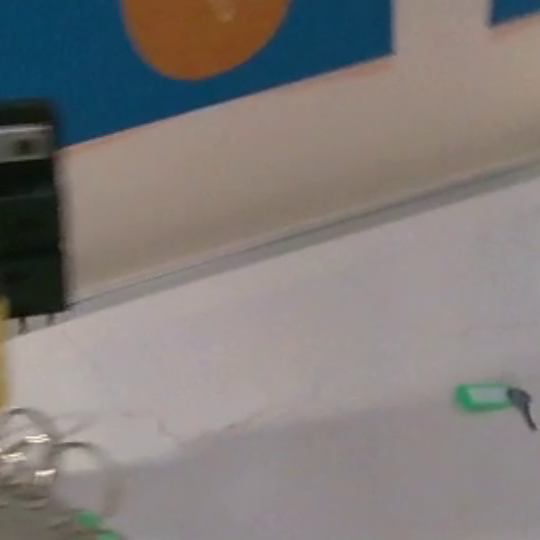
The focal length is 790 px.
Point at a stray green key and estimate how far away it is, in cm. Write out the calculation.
Position in the image: (487, 397)
Endpoints: (455, 388), (531, 409)
Span in the image = √((531 - 455)² + (409 - 388)²) = 79 px
Real span ≈ 5.7 cm
Depth = focal length × real span / span in the image = 790 × 5.7 / 79 = 57.0 cm
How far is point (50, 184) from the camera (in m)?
0.233
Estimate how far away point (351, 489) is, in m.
0.553
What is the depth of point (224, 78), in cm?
77.1
